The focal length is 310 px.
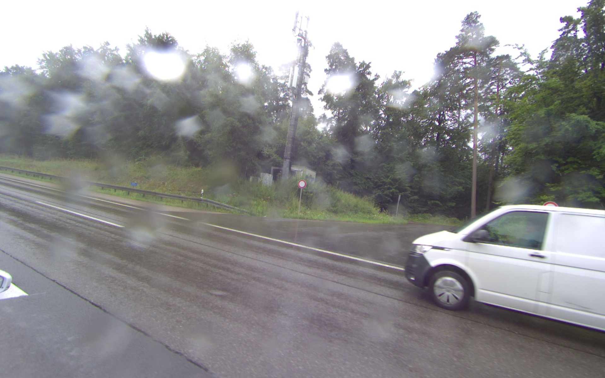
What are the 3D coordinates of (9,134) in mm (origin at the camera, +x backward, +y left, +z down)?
(-58048, 54905, -11348)

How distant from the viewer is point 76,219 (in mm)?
9456

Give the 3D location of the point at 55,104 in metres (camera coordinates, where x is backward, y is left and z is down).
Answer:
(-52.20, 41.67, -15.07)

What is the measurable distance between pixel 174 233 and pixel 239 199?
13.2m

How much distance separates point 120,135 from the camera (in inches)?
1452

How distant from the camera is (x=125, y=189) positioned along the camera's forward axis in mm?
24486

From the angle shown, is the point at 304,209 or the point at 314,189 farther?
the point at 314,189

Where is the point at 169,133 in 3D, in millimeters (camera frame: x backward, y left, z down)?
(-32299, 13963, -6447)

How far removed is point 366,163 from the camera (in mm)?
53942

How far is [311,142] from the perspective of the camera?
40.1 m

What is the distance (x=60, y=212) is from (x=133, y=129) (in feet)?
108

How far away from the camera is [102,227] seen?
8534mm

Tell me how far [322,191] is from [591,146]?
17701 millimetres

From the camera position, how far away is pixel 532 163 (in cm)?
1933

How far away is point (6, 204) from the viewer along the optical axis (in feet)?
34.1

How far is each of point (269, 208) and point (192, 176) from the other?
8.14 meters

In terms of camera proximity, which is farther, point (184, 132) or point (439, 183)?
point (439, 183)

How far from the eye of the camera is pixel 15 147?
60250 mm

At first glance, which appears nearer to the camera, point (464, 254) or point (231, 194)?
point (464, 254)

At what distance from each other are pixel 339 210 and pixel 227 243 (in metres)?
19.2

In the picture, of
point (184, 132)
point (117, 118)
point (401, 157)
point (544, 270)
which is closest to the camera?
point (544, 270)

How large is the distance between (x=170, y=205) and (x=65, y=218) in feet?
39.5

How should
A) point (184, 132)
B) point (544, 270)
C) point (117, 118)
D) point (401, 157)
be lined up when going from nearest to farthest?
1. point (544, 270)
2. point (184, 132)
3. point (117, 118)
4. point (401, 157)
